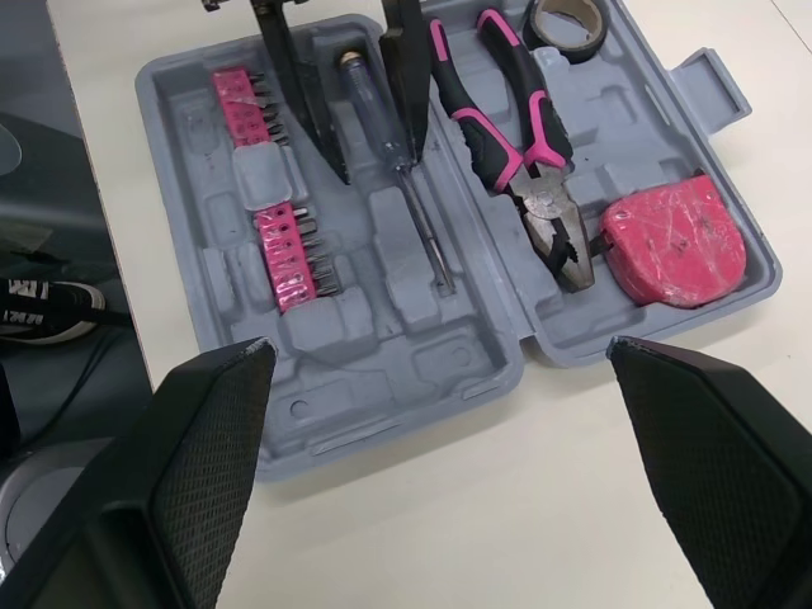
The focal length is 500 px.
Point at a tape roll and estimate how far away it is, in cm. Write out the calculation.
Position in the image: (537, 19)
Edge pixels: (523, 32), (607, 32)
Size in pixels = 607 − 523 = 84 px
Physical size ≈ 4.3 cm
Depth = focal length × physical size ÷ size in pixels = 500 × 4.3 ÷ 84 = 25.6 cm
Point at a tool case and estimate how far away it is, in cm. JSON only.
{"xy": [385, 358], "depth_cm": 20.7}
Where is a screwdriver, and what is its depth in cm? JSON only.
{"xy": [378, 123], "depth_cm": 23.4}
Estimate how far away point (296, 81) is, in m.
0.20
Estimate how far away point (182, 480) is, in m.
0.06
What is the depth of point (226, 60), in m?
0.24
